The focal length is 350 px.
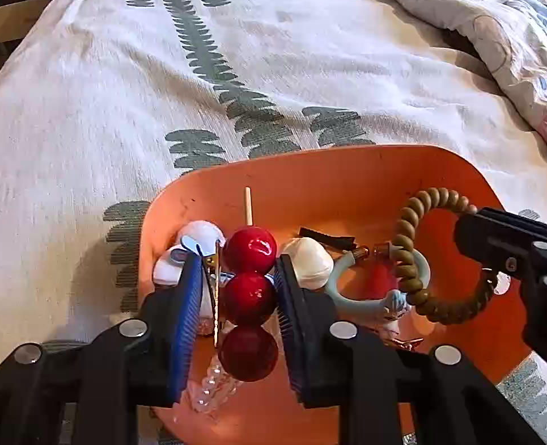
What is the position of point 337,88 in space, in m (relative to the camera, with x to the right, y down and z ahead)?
(0.070, -0.138, 0.346)

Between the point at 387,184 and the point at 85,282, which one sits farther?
the point at 387,184

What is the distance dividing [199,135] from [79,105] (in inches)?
4.90

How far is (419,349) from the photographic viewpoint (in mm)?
198

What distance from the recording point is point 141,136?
27.5cm

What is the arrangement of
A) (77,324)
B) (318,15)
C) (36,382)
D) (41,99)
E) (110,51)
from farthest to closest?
1. (318,15)
2. (110,51)
3. (41,99)
4. (77,324)
5. (36,382)

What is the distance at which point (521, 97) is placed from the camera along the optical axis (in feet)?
1.221

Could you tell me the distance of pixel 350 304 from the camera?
0.623 ft

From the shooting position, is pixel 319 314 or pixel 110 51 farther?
pixel 110 51

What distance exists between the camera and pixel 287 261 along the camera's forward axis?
0.393ft

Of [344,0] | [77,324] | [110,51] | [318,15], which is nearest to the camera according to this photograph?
[77,324]

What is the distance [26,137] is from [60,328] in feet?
0.619

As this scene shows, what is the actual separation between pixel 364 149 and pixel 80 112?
250mm

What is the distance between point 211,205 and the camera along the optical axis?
0.198 meters

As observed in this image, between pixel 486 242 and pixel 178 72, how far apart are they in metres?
0.319

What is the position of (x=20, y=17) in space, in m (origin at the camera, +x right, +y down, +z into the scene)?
(-0.983, -0.779, 0.929)

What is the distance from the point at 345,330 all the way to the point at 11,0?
5.036 ft

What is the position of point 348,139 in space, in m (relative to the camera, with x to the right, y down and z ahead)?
(0.068, -0.072, 0.302)

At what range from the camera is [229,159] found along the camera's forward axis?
28.5 centimetres

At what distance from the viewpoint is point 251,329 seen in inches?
4.36

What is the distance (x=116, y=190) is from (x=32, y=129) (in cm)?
12.5

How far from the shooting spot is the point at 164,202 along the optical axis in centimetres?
17.4

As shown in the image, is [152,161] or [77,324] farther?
[152,161]
